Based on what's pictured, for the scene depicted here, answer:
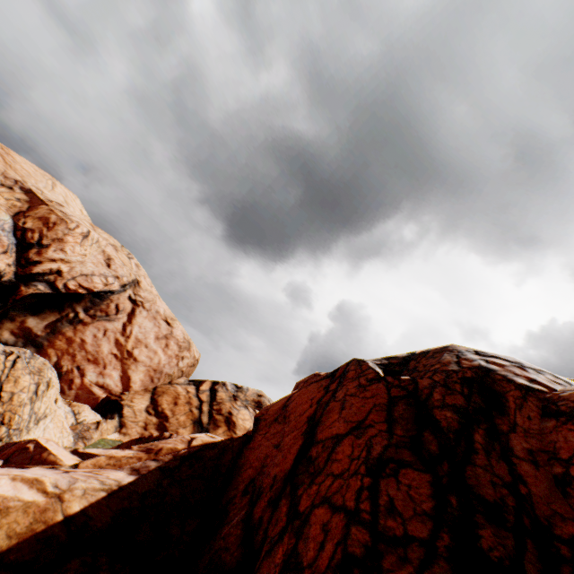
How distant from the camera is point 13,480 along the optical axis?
8.28 meters

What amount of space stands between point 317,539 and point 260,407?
1483 inches

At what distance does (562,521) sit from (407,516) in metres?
3.36

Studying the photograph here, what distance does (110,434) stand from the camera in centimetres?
2855

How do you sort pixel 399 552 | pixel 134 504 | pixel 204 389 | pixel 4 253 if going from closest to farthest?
pixel 399 552, pixel 134 504, pixel 4 253, pixel 204 389

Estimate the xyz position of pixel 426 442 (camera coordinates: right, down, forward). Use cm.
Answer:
(386, 431, 795)

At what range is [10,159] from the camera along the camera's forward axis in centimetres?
3647

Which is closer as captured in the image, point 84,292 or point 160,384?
point 84,292

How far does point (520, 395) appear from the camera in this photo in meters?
8.91

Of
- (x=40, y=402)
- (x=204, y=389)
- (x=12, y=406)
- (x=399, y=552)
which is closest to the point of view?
(x=399, y=552)

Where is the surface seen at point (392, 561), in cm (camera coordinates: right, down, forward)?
(205, 535, 559)

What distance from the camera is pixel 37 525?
308 inches

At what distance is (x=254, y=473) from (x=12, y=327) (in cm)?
3308

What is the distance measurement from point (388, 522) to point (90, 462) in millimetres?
13835

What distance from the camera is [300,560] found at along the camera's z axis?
6.31m

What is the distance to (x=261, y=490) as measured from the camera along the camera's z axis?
32.1ft

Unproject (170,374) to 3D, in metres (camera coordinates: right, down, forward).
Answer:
(-15.99, 12.04, 39.50)

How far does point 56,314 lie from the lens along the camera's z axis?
32.2 m

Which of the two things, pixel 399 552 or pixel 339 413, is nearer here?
pixel 399 552

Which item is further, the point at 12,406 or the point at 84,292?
the point at 84,292

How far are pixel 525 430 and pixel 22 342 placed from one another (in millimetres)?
40744

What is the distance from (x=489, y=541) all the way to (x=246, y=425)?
3331cm

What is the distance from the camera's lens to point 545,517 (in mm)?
6398
